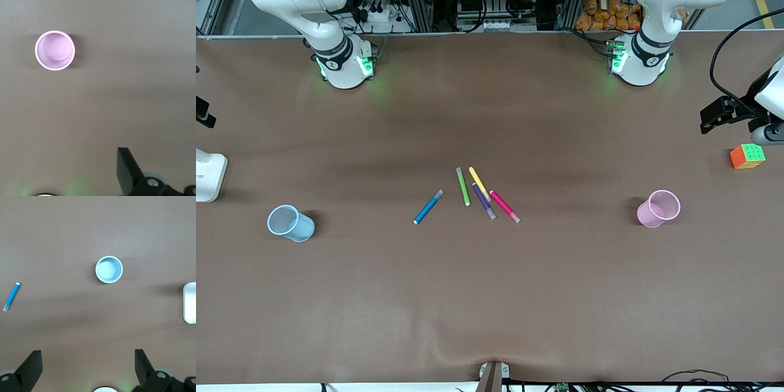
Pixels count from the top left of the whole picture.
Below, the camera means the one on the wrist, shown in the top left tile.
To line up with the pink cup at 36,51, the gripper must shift left.
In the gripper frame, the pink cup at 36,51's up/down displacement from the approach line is 4.0 in up.
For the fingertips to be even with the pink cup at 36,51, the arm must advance 12.8 in.
